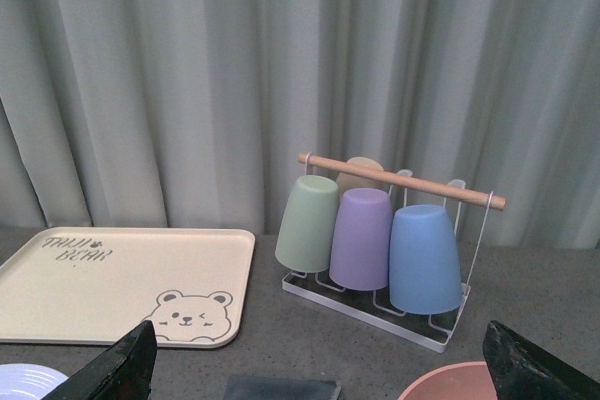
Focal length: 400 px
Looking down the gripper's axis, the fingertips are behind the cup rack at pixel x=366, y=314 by 32 cm.
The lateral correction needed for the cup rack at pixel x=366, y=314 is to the right.
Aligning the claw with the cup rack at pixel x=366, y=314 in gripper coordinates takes 10 cm right and 27 cm down.
